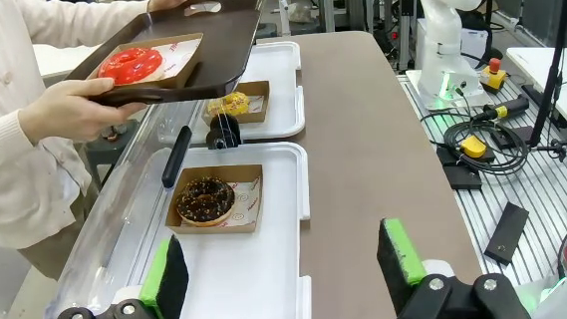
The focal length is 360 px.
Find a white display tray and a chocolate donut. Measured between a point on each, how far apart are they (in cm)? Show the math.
White display tray: pixel (238, 285), depth ≈ 45.2 cm
Chocolate donut: pixel (204, 198), depth ≈ 56.0 cm
Offset in the image plane ≈ 11.4 cm
Depth offset = 56.0 - 45.2 = 10.8 cm
Distance = sqrt(offset in the image plane^2 + depth offset^2) = sqrt(11.4^2 + 10.8^2) = 15.7 cm
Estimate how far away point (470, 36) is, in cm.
212.8
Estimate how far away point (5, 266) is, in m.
1.552
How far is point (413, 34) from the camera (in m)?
2.561
